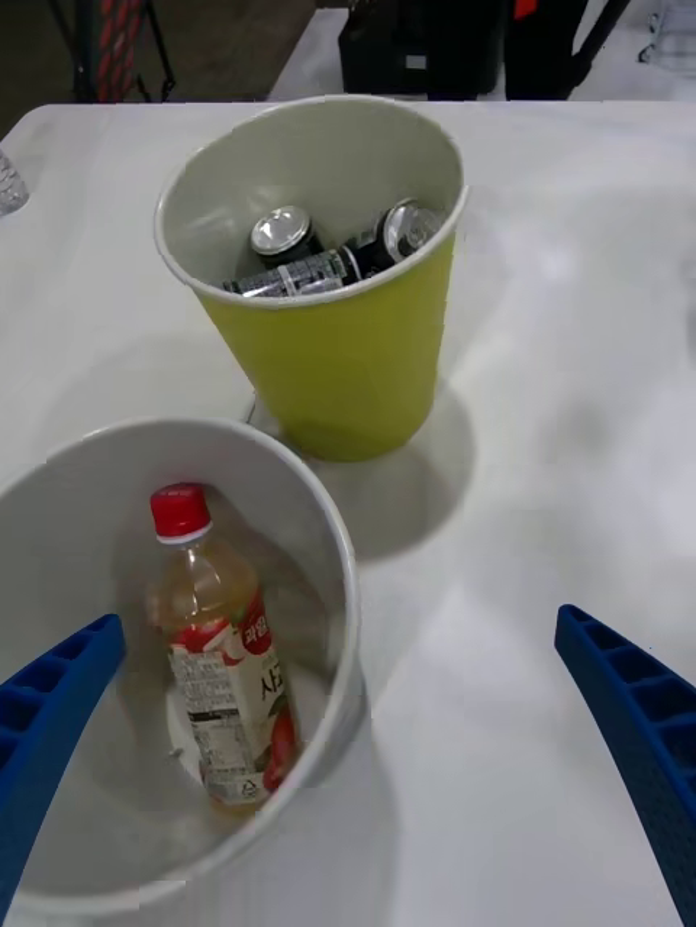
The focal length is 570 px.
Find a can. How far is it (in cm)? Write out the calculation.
Pixel: (286, 233)
Edge pixels: (252, 250), (312, 224)
Apparent span = sqrt((312 - 252)^2 + (250 - 224)^2) = 65 px
Real span: about 5.1 cm
Distance from the camera = focal length * real span / apparent span = 570 * 5.1 / 65 = 44.7 cm
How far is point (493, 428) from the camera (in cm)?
52.2
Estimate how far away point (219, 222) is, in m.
0.441
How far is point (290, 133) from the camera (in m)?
0.427
